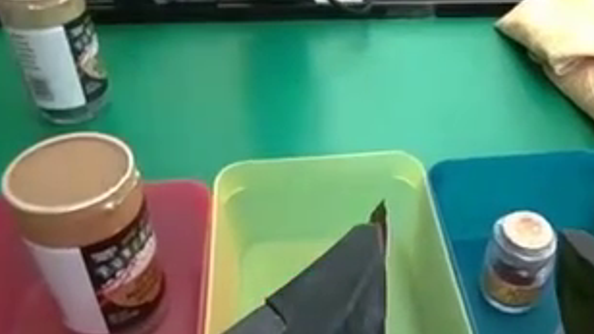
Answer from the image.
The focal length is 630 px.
Can you tell if the surface at [228, 0] is more than 1300 mm away from the camera?
no

Estimate the real-world distance between the surface at [228, 0] and the surface at [402, 101].
~229 mm

Estimate how far from the lens the surface at [402, 101] is.
~554 mm

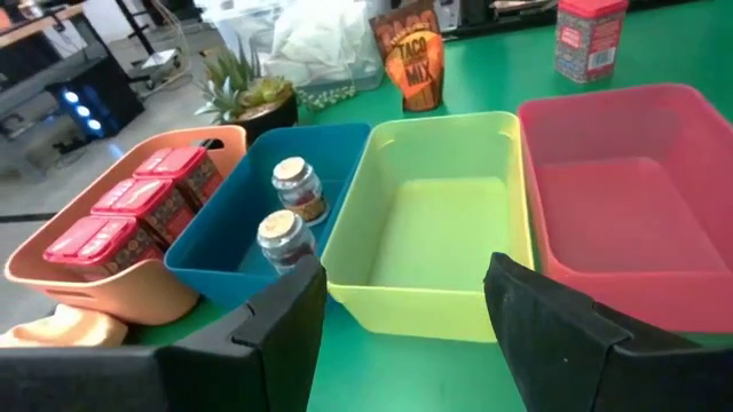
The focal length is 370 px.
Can you tell if the surface at [501, 325] is more than 200 mm away from the camera?
no

Estimate the real-world distance between the surface at [527, 176] and the surface at [253, 93].
~343 mm

Estimate how far from the lens the surface at [698, 80] is.
~407 mm

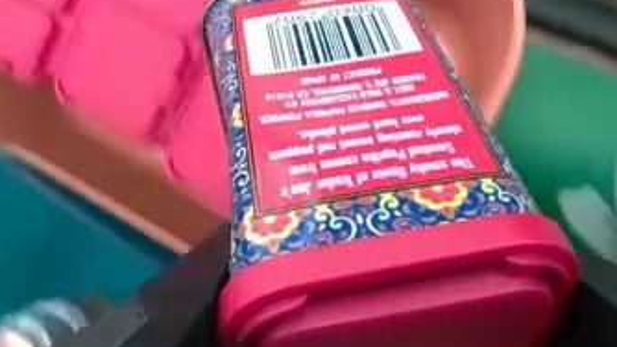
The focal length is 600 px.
Can you tell if the surface at [270, 0] is more than 70 mm away from the camera?
yes

Estimate the real-world distance between the surface at [531, 30] and the surface at [512, 338].
~185 mm

Estimate how far from the lens the surface at [379, 56] is.
~88 mm

